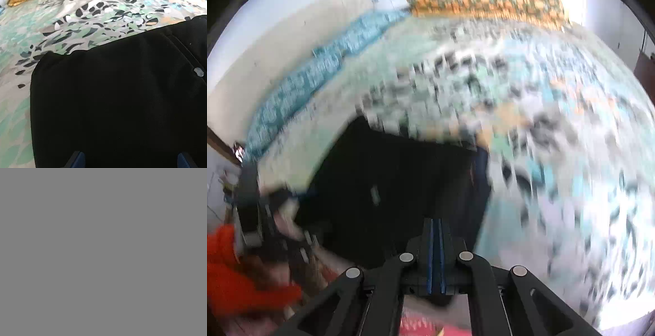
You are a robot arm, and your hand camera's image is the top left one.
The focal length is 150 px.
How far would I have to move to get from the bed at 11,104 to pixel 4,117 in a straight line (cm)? ~2.6 cm
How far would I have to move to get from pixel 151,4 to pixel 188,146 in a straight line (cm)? ~45.2 cm
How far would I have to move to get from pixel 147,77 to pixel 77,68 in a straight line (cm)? ~8.5 cm
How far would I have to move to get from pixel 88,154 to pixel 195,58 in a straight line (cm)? ~15.5 cm
